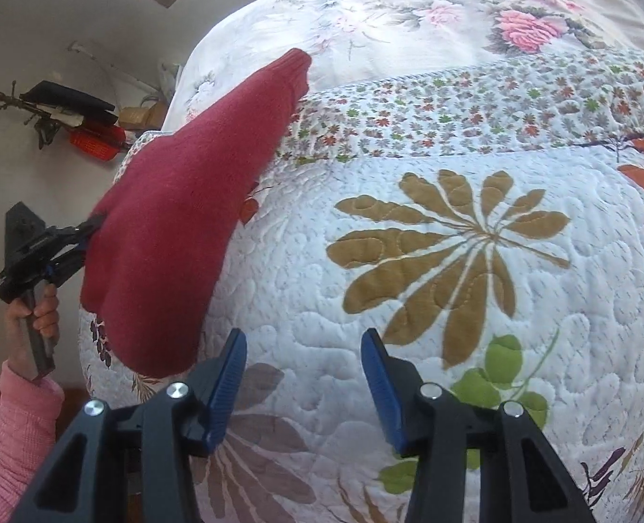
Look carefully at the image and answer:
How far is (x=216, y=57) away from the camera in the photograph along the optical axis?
0.836 m

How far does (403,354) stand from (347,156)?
0.199m

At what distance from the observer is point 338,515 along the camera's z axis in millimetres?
124

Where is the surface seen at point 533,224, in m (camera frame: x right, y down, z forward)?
(0.111, -0.020, 0.122)

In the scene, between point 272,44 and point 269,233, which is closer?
point 269,233

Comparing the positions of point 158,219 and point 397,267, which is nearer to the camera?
point 397,267

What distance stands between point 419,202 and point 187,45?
7.768 feet

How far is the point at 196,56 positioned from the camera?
91.5 cm

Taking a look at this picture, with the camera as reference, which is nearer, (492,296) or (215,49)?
(492,296)

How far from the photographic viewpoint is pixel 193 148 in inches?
8.28

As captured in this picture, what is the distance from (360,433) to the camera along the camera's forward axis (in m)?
0.127

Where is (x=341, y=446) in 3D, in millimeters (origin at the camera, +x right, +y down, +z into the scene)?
(12, 96, 130)

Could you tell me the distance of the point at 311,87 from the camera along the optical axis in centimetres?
54.9

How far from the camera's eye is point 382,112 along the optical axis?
0.281 meters

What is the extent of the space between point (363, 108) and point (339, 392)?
285 mm

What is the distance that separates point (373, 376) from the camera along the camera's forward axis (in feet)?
0.325

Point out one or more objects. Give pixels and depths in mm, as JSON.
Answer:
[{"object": "floral quilt", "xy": [468, 286], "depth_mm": 125}]

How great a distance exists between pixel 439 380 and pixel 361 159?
0.201 m
